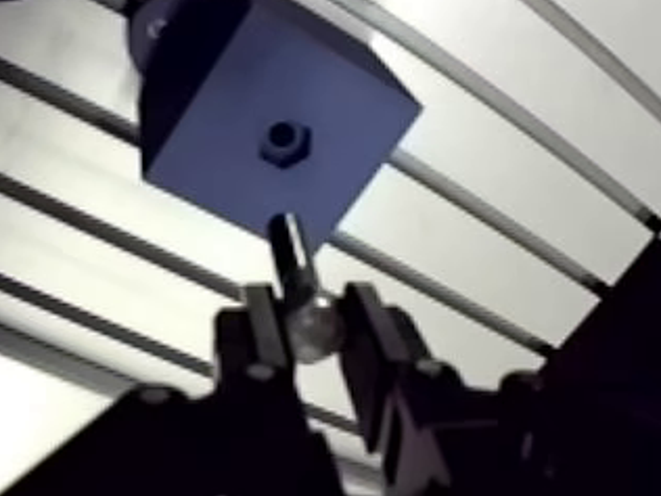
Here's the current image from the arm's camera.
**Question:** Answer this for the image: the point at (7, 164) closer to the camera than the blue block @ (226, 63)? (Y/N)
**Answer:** N

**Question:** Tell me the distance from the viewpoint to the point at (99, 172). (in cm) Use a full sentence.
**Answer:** From where the picture was taken, the point at (99, 172) is about 34.5 cm away.

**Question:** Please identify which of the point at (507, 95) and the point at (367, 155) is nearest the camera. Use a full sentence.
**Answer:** Of the two, the point at (507, 95) and the point at (367, 155), the one nearest the camera is the point at (367, 155).

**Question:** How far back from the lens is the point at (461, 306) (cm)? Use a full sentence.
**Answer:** The point at (461, 306) lies at roughly 44.5 cm from the camera.

